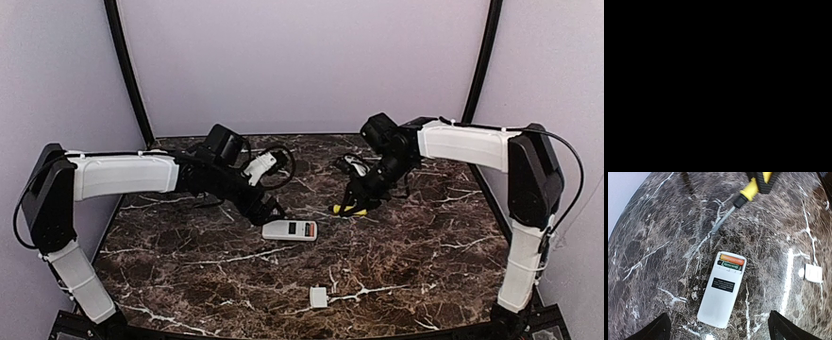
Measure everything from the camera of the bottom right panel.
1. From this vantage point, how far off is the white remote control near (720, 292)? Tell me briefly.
Roughly 19.3 centimeters.
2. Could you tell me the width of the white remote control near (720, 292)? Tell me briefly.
5.3 centimeters, roughly.
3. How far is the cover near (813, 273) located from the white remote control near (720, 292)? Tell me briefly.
Close to 19.6 centimeters.
